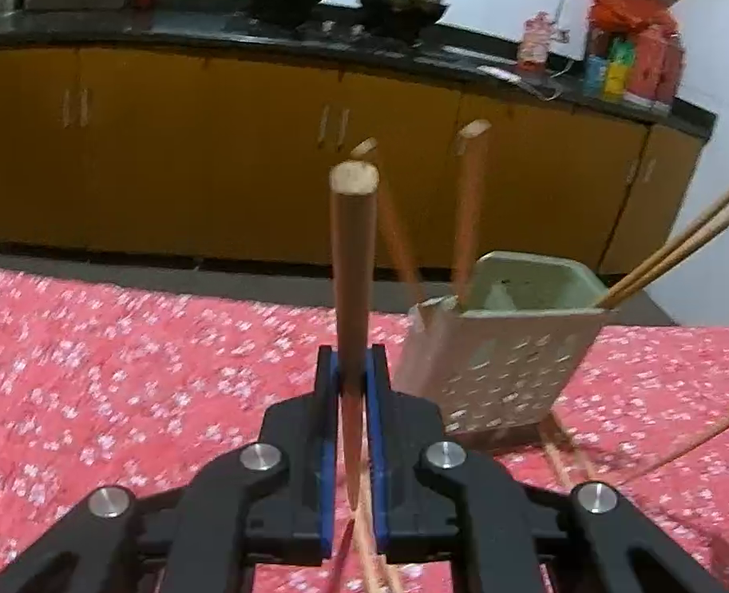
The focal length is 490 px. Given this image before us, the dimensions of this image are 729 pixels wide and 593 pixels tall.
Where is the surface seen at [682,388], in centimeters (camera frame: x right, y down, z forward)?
(36.9, 11.7, 48.0)

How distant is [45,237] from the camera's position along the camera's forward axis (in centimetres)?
136.6

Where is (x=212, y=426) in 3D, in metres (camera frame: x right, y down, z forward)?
(-0.110, 0.097, 0.341)

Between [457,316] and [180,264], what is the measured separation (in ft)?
4.79

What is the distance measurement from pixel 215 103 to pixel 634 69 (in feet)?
5.34

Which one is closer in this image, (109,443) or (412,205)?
(109,443)

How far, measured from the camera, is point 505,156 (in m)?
1.50

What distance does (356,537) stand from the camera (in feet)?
0.95

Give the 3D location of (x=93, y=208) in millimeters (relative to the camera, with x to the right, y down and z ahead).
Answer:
(-841, -254, 1343)

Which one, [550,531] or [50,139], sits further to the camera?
[50,139]

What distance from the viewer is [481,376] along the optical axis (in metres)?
0.32

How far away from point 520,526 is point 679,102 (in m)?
2.32

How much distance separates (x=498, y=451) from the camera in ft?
1.23

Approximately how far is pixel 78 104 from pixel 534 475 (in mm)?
1400

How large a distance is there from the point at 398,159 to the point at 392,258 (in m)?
0.37

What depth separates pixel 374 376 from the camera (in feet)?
0.36

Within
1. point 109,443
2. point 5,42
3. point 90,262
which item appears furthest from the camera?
point 90,262

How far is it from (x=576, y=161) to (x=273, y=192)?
1.04 m

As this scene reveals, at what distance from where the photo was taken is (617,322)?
1.76 metres

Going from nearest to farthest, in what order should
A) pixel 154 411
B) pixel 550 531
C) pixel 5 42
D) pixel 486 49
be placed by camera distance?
pixel 550 531 → pixel 154 411 → pixel 5 42 → pixel 486 49

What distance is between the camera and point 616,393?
0.46 metres

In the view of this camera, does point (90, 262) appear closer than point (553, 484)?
No

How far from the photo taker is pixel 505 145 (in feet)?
4.84
